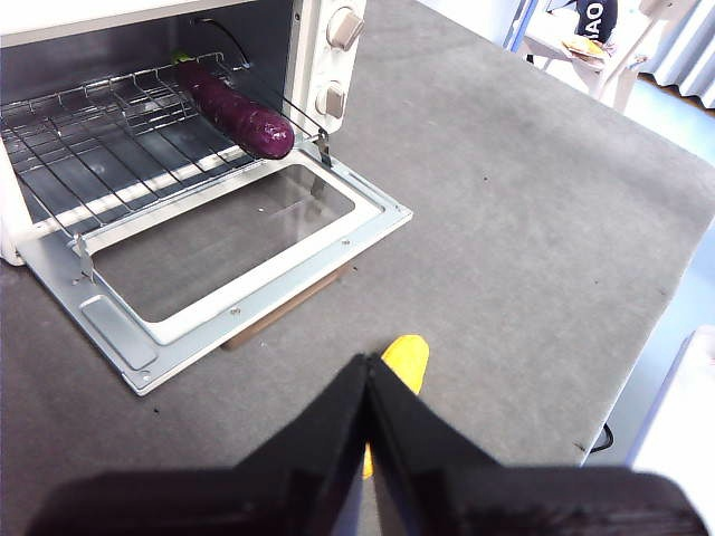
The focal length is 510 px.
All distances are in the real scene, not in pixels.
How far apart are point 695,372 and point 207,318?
1.499ft

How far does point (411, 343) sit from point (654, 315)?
0.980 feet

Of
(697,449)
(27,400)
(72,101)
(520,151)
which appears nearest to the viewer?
(27,400)

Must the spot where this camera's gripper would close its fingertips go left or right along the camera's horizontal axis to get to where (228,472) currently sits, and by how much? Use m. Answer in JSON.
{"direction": "left", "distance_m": 0.016}

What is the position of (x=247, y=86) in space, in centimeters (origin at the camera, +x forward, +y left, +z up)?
(55.6, 12.9, 19.9)

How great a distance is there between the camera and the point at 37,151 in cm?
48.5

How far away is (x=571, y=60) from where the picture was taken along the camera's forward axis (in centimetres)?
183.6

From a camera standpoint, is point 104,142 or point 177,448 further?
point 104,142

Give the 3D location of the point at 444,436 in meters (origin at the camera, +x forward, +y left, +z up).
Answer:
(0.088, -0.013, -0.029)

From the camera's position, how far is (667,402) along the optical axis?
463 millimetres

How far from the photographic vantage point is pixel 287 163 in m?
0.52

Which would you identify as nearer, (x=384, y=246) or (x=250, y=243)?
(x=250, y=243)

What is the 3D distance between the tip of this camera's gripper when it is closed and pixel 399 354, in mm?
272

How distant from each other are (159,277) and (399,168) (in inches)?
12.28

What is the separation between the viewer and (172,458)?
34.5 cm

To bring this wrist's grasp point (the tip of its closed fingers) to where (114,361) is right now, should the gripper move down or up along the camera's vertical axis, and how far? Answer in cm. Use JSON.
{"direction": "down", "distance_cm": 3.1}

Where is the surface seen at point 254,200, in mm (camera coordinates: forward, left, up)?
(528, 116, 71)

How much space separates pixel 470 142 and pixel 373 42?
0.901ft

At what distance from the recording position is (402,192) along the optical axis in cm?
58.9

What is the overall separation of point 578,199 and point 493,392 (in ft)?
1.11

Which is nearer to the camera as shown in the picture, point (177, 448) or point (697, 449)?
point (177, 448)

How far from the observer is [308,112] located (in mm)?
535

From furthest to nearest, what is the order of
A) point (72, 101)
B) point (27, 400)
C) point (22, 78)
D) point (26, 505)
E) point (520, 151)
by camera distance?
point (520, 151) → point (72, 101) → point (22, 78) → point (27, 400) → point (26, 505)

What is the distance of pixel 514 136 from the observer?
0.72m

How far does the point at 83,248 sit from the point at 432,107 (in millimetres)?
520

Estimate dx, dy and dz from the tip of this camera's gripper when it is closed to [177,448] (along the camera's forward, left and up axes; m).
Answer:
(0.227, 0.131, -0.094)

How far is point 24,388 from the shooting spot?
1.167ft
